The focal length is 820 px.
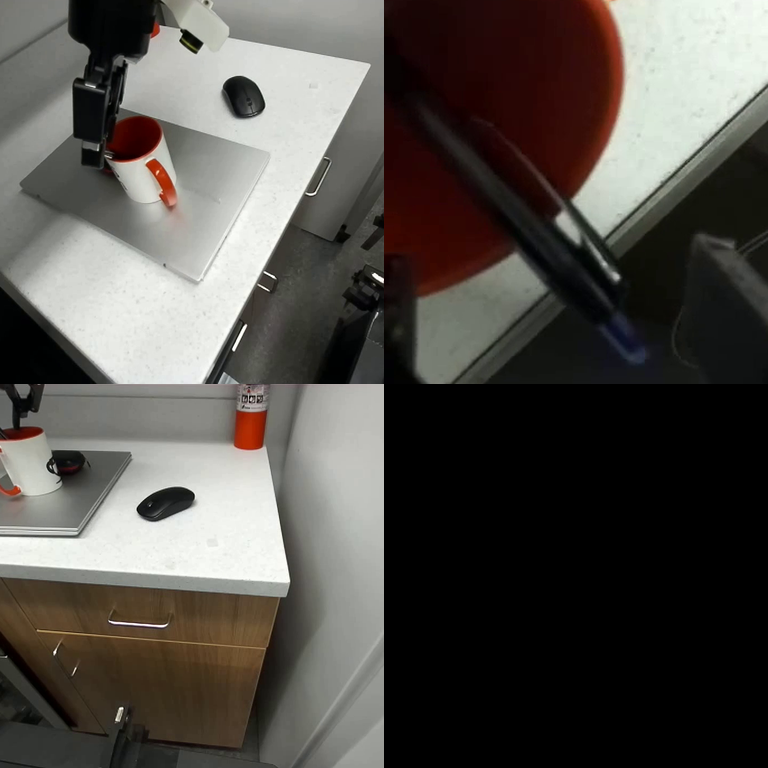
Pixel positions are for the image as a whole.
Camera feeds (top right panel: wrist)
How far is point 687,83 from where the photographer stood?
34.6 centimetres

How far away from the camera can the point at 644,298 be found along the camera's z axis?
0.440 meters

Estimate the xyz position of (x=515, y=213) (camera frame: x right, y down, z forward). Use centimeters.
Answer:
(-1.1, 0.4, 14.3)

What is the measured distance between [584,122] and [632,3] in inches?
6.19

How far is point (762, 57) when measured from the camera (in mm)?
355

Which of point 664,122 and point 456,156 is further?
point 664,122

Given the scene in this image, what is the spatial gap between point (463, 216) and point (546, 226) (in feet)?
0.092

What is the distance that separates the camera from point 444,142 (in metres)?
0.145

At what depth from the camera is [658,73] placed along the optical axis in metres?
0.334

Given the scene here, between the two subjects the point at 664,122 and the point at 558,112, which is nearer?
the point at 558,112

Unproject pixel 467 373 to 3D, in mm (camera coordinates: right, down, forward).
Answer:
(-56, 94, 424)

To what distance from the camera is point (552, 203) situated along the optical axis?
0.482ft

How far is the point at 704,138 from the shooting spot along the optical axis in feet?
1.234

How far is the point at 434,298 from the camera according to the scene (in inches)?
14.58

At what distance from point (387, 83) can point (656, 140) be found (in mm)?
225

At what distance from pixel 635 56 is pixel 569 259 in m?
0.191
